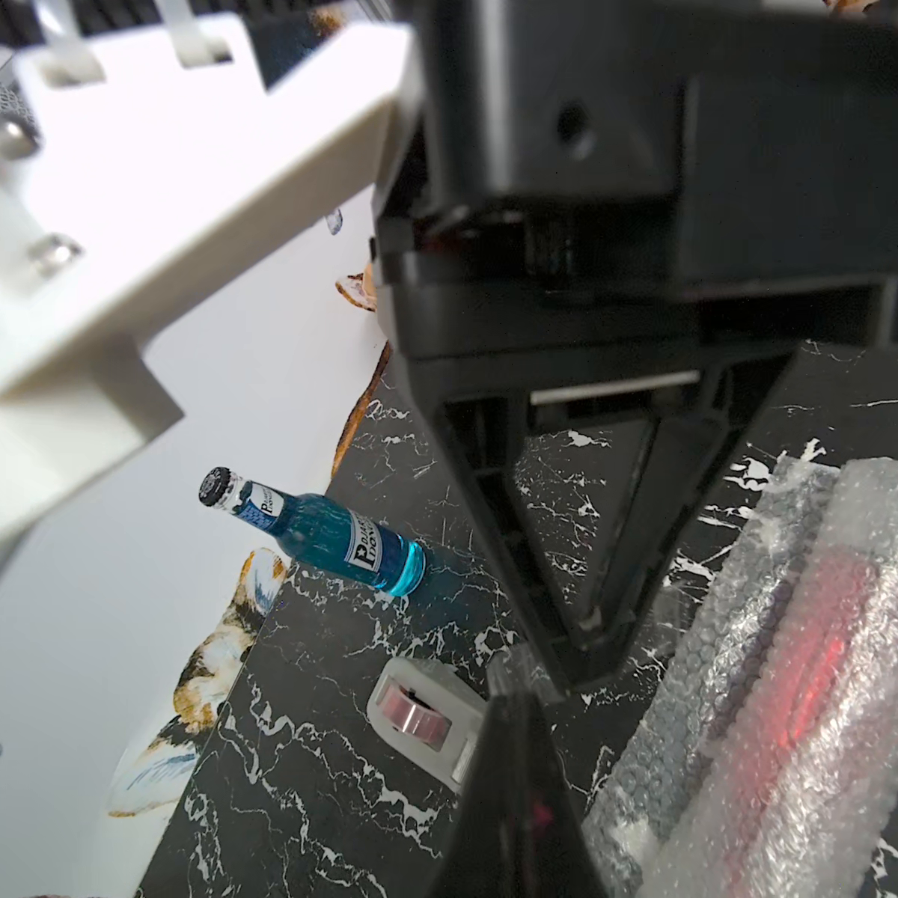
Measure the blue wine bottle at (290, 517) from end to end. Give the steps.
Real size ≈ 20.9 cm
Opposite edges: (205, 476), (419, 581)
Size in the image = √((419 - 205)² + (581 - 476)²) = 238 px
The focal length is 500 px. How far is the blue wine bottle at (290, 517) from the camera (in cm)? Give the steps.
Depth = focal length × real size / size in the image = 500 × 20.9 / 238 = 43.9 cm
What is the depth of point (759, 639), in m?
0.323
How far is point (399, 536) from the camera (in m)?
0.493
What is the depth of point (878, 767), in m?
0.232
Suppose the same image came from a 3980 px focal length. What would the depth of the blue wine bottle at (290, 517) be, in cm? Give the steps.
Depth = focal length × real size / size in the image = 3980 × 20.9 / 238 = 349.5 cm
